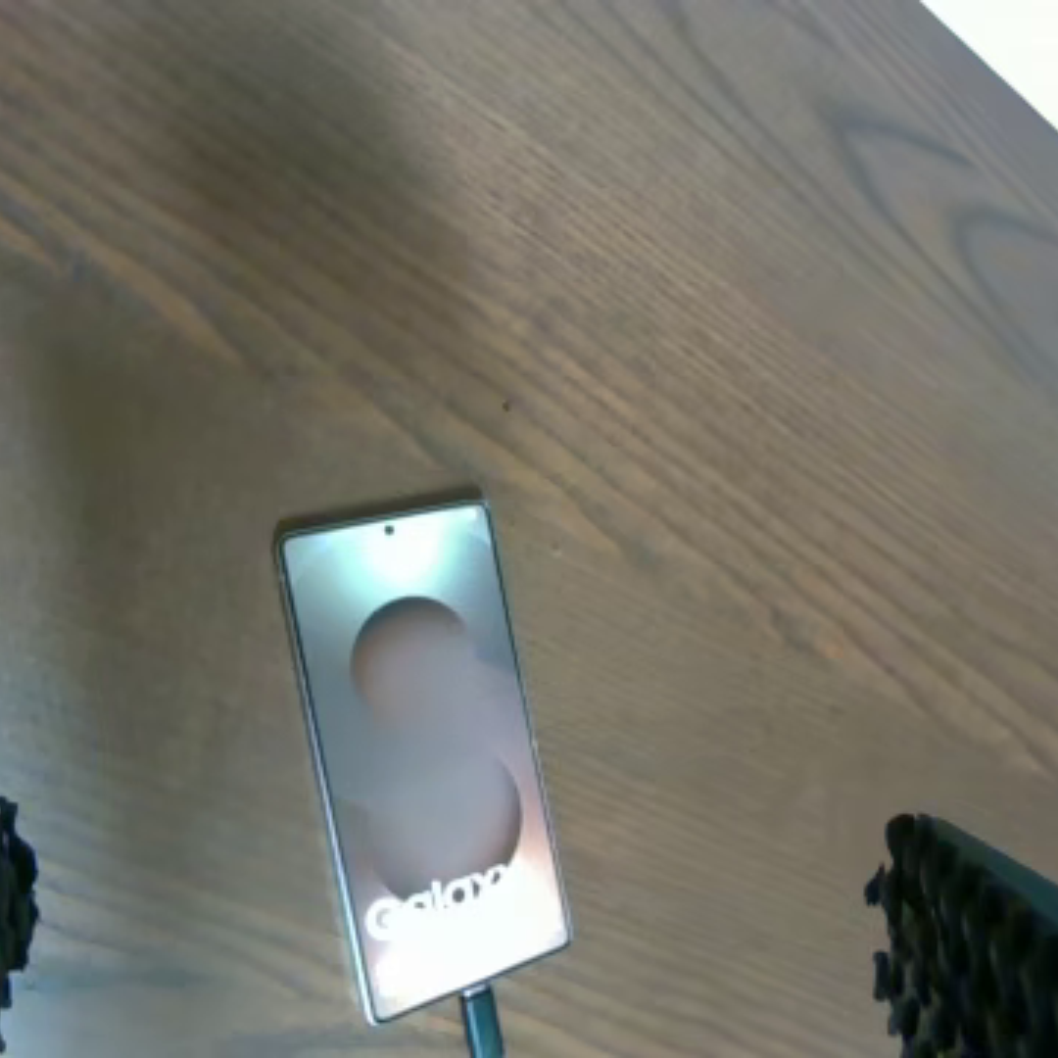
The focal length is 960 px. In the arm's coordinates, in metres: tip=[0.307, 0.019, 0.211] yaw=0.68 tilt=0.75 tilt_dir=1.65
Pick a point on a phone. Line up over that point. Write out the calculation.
Phone: pixel (424, 753)
Spot straight below the gripper: (132, 730)
Offset right in the picture ≈ 0.093 m
Offset up in the picture ≈ -0.009 m
Picture right, in the arm's axes = (cos(yaw), sin(yaw)) = (cos(0.68), sin(0.68)) = (0.778, 0.629)
Picture up, in the arm's axes = (-sin(yaw), cos(yaw)) = (-0.629, 0.778)
Move = offset right * picture right + offset up * picture up = 0.093 * (0.778, 0.629) + (-0.009) * (-0.629, 0.778) = (0.078, 0.051) m
Target = tip + move = (0.307, 0.019) + (0.078, 0.051) = (0.385, 0.070) m
Distance to move = sqrt(0.078^2 + 0.051^2) = 0.093 m
Lined up before moving (within 0.02 m)? 0.093 >= 0.02, so no
